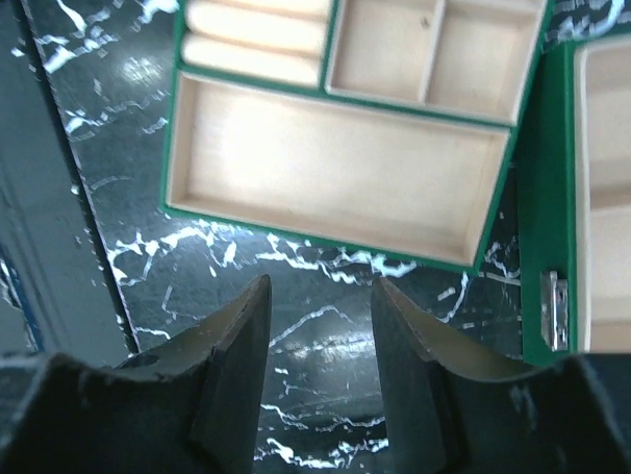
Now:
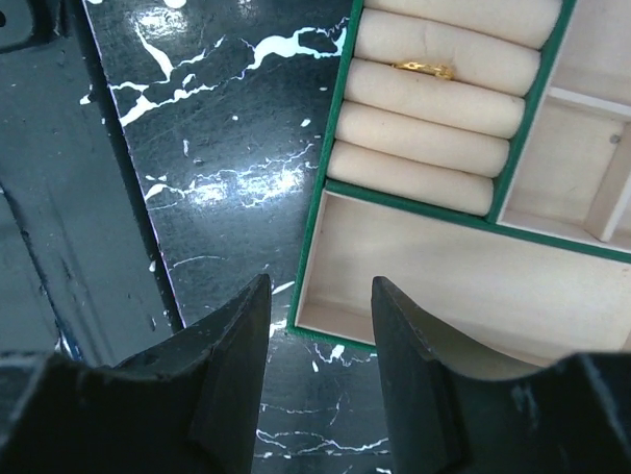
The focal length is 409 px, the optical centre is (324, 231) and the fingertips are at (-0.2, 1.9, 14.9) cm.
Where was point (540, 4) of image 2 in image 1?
out of view
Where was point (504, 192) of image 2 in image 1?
[327, 63]
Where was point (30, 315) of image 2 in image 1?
out of view
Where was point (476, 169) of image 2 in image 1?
[304, 47]
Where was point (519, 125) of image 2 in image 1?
[331, 7]
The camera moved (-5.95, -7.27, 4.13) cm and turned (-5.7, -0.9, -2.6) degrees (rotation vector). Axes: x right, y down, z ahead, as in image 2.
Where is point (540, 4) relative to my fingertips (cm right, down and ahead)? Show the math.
Match in image 1: out of view, so can't triangulate
Depth ≈ 13.2 cm
Right of the camera = (x - centre x) · depth / focal length = (540 - 324) · 13.2 / 409 = 7.0 cm
Down from the camera = (y - centre y) · depth / focal length = (4 - 231) · 13.2 / 409 = -7.3 cm
Offset = (right, down, depth) - fingertips = (7.0, -7.3, 13.2) - (-0.2, 1.9, 14.9) = (7.2, -9.2, -1.7) cm
Between the fingers? no
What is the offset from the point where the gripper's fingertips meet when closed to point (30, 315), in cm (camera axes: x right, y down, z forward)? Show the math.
Match in image 1: out of view, so can't triangulate
Depth ≈ 21.4 cm
Right of the camera ≈ -15.6 cm
Down from the camera ≈ 4.4 cm
Offset = (right, down, depth) - fingertips = (-15.6, 4.4, 21.4) - (-0.2, 1.9, 14.9) = (-15.4, 2.5, 6.5) cm
Between the fingers? no
